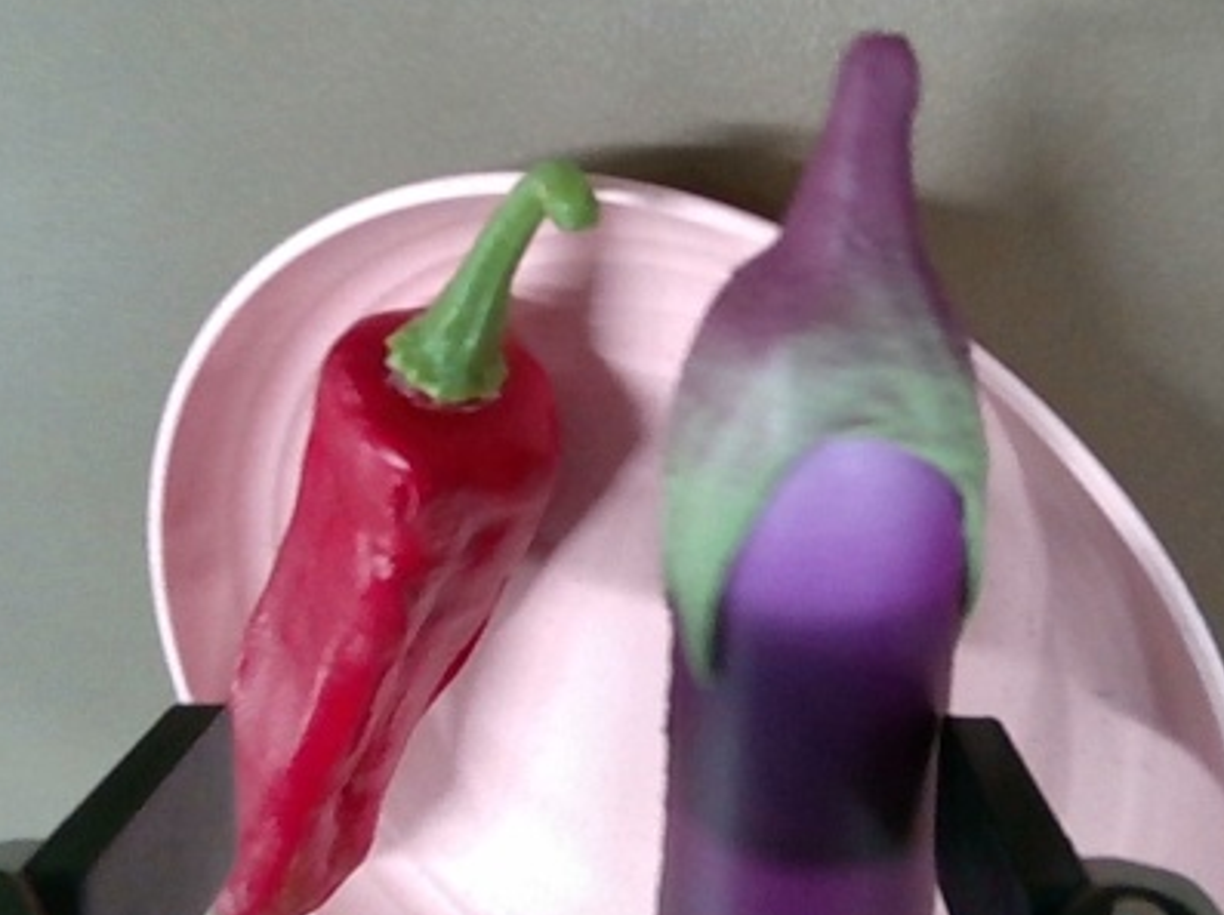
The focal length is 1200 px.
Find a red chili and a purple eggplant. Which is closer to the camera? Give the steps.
Red chili: at (430, 457), depth ≈ 17.3 cm
Purple eggplant: at (821, 543), depth ≈ 11.8 cm
Comparison: 11.8 < 17.3
Closer to the camera: purple eggplant
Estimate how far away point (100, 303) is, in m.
0.26
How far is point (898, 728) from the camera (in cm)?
12.3
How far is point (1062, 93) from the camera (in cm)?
15.9
